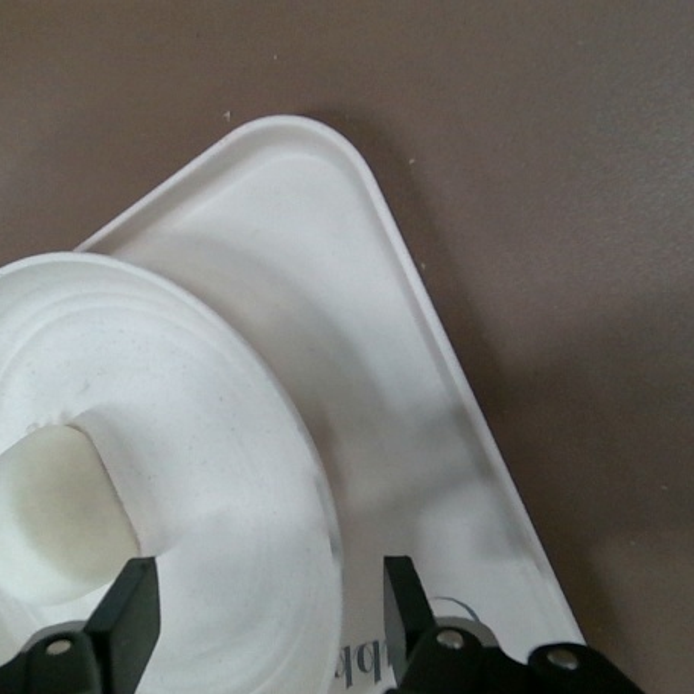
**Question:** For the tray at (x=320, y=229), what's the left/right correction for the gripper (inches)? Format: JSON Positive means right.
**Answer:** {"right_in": 0.6}

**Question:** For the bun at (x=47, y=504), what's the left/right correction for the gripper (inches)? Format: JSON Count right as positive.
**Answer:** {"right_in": -3.1}

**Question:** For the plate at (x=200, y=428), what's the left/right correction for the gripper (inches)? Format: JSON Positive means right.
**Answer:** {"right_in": -1.1}

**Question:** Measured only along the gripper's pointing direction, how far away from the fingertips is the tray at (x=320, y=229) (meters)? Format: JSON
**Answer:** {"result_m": 0.029}

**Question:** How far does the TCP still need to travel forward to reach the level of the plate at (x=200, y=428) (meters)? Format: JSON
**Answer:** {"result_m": 0.049}

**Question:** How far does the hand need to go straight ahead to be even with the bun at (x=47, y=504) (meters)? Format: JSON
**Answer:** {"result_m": 0.038}

